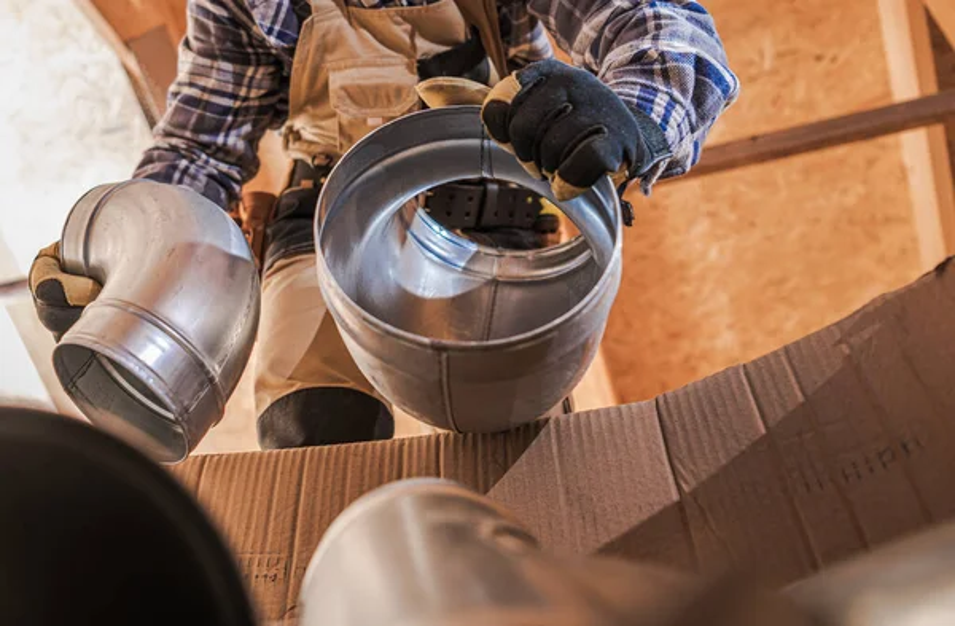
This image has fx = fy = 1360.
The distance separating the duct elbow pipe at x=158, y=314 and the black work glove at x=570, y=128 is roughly 0.345 m.
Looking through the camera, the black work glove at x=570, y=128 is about 0.992 m away.
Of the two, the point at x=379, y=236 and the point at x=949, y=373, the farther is the point at x=379, y=236.
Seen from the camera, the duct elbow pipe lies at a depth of 1.046 m.
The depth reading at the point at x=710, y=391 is 1.076 m.
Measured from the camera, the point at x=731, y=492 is 1.017 m away.
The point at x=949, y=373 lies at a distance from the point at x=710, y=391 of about 0.191 m.
